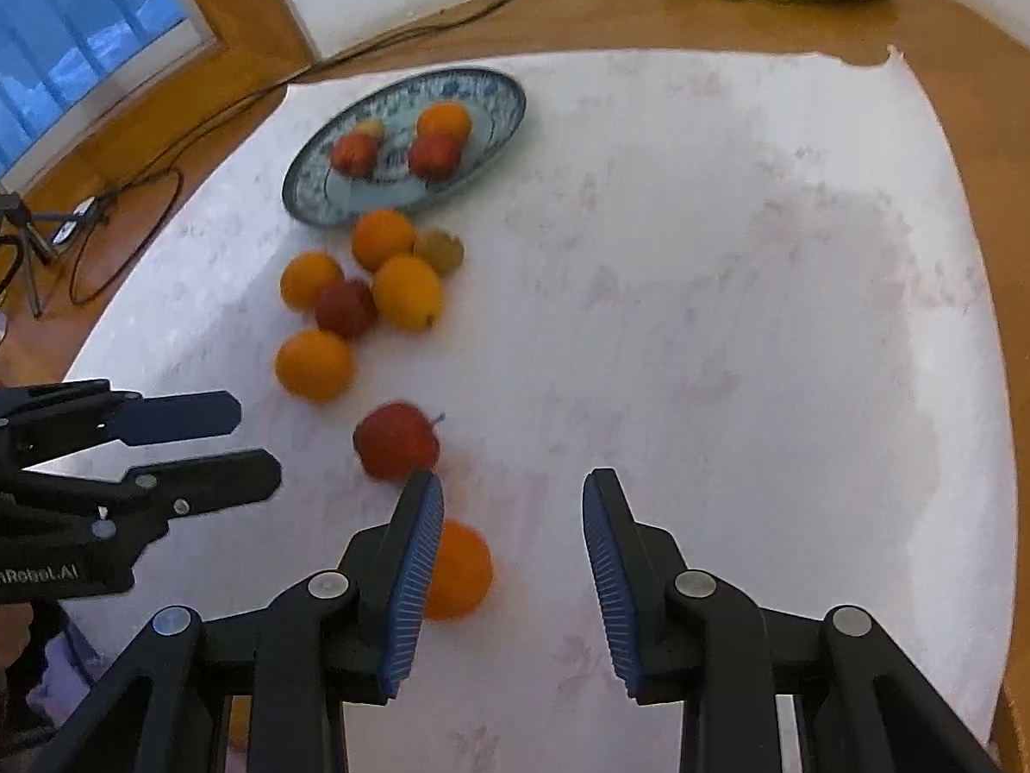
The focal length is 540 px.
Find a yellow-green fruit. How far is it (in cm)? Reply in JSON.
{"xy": [440, 249], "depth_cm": 25.3}
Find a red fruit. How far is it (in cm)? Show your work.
Position in the image: (396, 440)
Opposite edges: (360, 459), (432, 425)
Apparent span = √((432 − 360)² + (459 − 425)²) = 80 px
Physical span ≈ 3.0 cm
Distance from the camera = focal length × physical span ÷ apparent span = 540 × 3.0 ÷ 80 = 20.2 cm
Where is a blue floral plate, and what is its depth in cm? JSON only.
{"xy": [321, 198], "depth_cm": 33.3}
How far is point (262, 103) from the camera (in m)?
0.540
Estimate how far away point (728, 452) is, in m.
0.178
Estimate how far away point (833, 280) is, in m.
0.200
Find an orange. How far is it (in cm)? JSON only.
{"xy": [464, 573], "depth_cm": 15.8}
